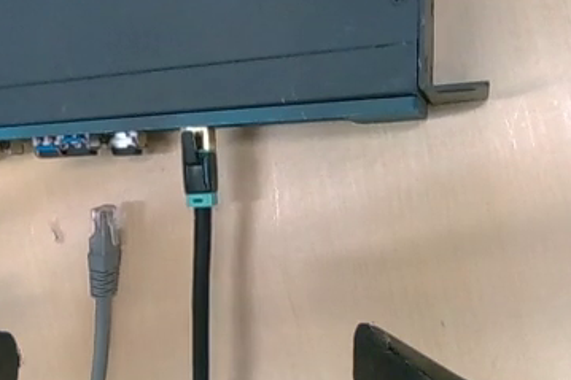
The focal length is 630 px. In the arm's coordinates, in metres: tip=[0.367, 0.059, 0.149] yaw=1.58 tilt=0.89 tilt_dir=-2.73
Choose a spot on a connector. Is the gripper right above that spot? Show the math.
Connector: at (104, 242)
Spot straight below the gripper: (320, 288)
Offset right in the picture ≈ -0.093 m
Offset up in the picture ≈ 0.019 m
Picture right, in the arm's axes = (cos(yaw), sin(yaw)) = (cos(1.58), sin(1.58)) = (-0.009, 1.000)
Picture up, in the arm's axes = (-sin(yaw), cos(yaw)) = (-1.000, -0.009)
Move = offset right × picture right + offset up × picture up = -0.093 × (-0.009, 1.000) + 0.019 × (-1.000, -0.009) = (-0.018, -0.093) m
Goal = tip + move = (0.367, 0.059) + (-0.018, -0.093) = (0.349, -0.034) m
Distance to move = √((-0.018)² + (-0.093)²) = 0.095 m
Lined up (within 0.02 m)? 0.095 ≥ 0.02, so no
